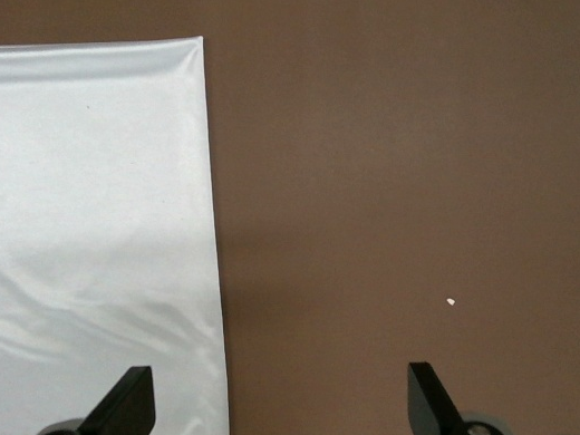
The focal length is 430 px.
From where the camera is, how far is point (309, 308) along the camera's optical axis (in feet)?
1.856

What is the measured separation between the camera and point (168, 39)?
0.540 meters

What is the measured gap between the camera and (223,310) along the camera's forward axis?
22.35 inches

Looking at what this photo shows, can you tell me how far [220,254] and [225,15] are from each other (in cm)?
30.1

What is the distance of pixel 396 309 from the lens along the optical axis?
56.4cm

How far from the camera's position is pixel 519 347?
56.4 centimetres

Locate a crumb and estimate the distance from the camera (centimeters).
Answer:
[451, 301], 56.1 centimeters

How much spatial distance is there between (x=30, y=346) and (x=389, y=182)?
51.2 cm

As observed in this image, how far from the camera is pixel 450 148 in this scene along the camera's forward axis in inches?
21.44

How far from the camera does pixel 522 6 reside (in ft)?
1.731

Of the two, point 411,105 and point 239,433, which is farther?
point 239,433

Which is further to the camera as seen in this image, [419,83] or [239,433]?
[239,433]

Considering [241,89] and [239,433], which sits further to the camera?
[239,433]

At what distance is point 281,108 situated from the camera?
0.545 meters

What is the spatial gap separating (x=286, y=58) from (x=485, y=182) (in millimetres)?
301

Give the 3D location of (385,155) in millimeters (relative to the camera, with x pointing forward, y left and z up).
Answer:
(547, -122, 79)

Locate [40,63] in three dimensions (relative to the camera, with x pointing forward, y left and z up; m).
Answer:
(0.543, 0.308, 0.191)

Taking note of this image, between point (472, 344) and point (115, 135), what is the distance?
1.763 feet
